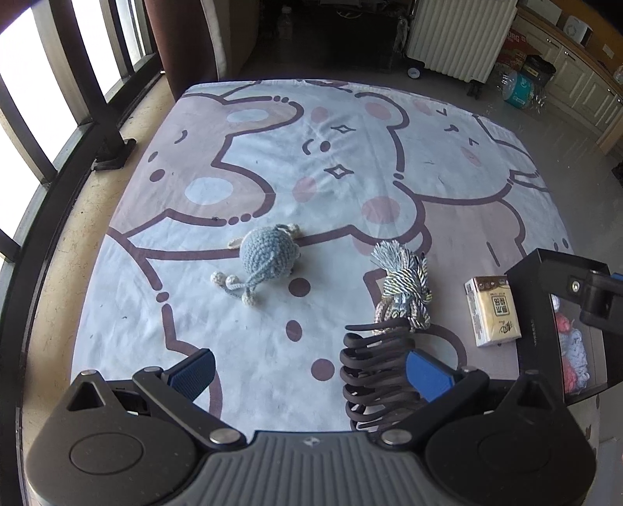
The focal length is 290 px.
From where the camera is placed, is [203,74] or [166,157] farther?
[203,74]

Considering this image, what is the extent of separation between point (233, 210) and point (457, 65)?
109.0 centimetres

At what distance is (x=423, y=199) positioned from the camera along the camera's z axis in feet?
1.155

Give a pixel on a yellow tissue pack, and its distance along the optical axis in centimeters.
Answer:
[495, 311], 26.6 centimeters

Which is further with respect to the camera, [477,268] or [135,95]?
[135,95]

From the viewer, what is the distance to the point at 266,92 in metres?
0.431

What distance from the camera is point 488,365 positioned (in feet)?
0.885

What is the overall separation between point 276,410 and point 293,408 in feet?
0.050

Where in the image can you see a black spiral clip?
(373,373)

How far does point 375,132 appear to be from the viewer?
1.326 feet

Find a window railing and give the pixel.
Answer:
(97, 97)

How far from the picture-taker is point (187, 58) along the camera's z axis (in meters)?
0.399

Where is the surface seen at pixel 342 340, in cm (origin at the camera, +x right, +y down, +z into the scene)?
(3.0, 5.4, 27.3)

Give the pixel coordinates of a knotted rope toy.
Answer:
[405,290]

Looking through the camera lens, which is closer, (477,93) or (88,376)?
(88,376)

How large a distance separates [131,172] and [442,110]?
1.977ft

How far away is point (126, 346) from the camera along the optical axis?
10.19 inches

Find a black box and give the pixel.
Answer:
(537, 311)

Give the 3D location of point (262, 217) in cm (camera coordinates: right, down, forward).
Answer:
(-5.4, -7.7, 32.3)

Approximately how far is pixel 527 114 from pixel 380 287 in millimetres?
1388

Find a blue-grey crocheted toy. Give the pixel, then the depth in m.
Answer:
(267, 258), 0.251 m

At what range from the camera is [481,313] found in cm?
27.2

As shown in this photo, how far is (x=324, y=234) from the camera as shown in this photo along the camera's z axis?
1.041 feet
